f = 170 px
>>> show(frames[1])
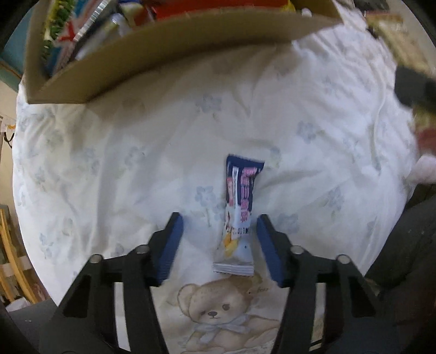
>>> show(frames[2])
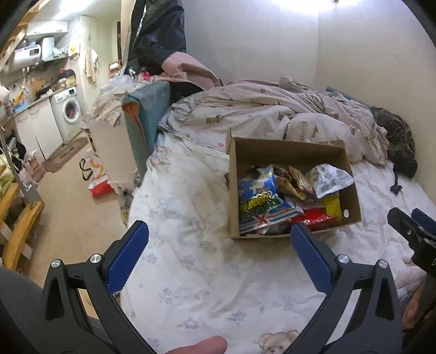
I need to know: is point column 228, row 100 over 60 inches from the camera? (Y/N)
N

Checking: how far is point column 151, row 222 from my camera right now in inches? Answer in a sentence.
That's 13.6 inches.

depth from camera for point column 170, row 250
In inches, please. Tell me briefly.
Somewhere near 11.5 inches.

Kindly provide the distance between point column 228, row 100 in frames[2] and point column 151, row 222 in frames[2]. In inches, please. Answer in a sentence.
I get 24.3 inches.

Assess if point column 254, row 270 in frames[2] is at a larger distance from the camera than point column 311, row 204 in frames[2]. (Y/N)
N

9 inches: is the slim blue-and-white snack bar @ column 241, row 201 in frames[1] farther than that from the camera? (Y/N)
N

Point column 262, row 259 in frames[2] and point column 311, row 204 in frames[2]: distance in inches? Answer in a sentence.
That's roughly 5.9 inches.

